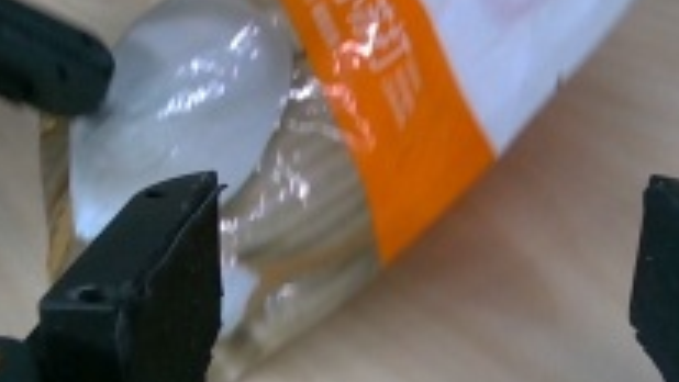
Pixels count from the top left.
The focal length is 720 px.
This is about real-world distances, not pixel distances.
Kindly provide the distance between point column 433, row 271 and point column 1, row 51.
5.2 inches
How far back from the lens is point column 594, row 90?
7.9 inches
how far away is point column 291, row 47 from the camera in this shot
8.4 inches
Q: distance between point column 8, row 291 and point column 542, row 357?
7.1 inches
Tell me the distance from the camera to point column 8, row 291.
9.8 inches
What's the z-distance of point column 542, row 357 from the camera?
6.7 inches
How far is point column 634, row 228 from me, looking through this camera?
7.0 inches
